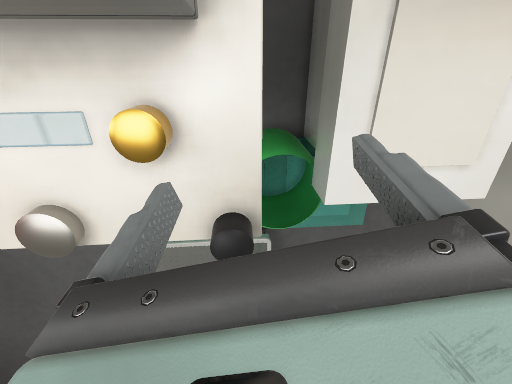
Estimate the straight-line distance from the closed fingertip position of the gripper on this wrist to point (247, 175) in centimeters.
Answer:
5.2

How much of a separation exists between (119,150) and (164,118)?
0.121ft

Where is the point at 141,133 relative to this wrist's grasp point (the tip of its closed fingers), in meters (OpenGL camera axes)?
(-0.077, 0.027, -0.008)

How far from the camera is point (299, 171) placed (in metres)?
1.124

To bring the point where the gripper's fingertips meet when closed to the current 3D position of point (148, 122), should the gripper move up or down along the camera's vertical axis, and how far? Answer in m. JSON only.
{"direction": "up", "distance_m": 0.033}

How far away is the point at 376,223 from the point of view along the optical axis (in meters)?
1.313

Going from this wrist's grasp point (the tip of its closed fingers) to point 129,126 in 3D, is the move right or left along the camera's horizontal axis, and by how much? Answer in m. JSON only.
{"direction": "left", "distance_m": 0.083}

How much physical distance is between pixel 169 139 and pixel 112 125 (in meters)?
0.035

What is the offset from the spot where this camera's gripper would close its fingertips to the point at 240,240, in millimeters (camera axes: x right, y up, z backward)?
(-15, -49, -43)

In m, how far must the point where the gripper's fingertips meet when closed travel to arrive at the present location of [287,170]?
0.980

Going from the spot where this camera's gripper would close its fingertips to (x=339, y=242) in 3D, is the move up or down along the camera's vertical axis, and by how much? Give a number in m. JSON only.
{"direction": "down", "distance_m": 0.024}

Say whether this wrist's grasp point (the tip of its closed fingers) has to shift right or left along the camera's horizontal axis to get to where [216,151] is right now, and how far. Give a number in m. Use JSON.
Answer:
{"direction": "left", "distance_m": 0.033}

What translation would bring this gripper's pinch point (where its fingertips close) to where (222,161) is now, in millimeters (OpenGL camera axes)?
(-29, 13, -44)

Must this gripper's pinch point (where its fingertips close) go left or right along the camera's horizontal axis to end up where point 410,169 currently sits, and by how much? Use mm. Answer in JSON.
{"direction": "right", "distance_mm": 60}

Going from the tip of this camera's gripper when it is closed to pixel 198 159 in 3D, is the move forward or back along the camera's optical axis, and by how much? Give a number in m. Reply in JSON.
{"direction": "forward", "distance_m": 0.042}

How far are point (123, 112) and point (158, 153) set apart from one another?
0.105ft

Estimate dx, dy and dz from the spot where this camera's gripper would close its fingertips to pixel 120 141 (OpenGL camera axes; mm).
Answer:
(-91, 22, -10)

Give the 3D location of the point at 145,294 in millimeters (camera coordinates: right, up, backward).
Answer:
(-29, -27, -65)

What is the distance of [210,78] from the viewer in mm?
169

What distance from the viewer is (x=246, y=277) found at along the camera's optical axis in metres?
0.062
